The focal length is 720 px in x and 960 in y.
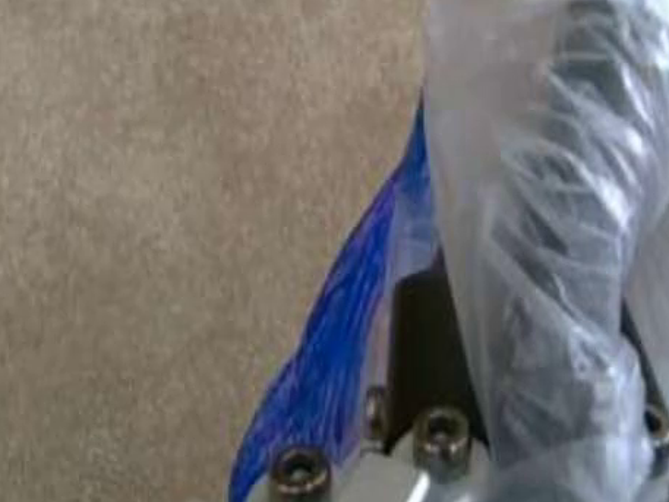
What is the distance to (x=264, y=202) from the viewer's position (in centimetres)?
47.4

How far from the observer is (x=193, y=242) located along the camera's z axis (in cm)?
45.0

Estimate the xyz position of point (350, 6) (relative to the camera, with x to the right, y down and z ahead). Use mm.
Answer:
(14, -144, 568)

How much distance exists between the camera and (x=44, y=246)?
42.5 centimetres

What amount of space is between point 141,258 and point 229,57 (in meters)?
0.135

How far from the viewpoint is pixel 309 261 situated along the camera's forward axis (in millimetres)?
462

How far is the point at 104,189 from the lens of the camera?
17.65 inches

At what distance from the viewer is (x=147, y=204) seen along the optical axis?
452mm

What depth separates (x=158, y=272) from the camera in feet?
1.431

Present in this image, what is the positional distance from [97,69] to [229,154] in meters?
0.091

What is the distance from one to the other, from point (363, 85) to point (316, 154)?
0.216 feet

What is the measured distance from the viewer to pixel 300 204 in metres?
0.479

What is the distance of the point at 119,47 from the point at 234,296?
153 millimetres

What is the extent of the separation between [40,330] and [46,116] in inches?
4.19

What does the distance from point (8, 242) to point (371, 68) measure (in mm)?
263

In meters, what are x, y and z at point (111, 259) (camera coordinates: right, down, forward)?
(-0.126, 0.004, 0.433)

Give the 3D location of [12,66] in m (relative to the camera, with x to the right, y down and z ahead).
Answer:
(-0.193, -0.084, 0.464)

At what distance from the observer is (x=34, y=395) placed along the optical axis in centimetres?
39.2
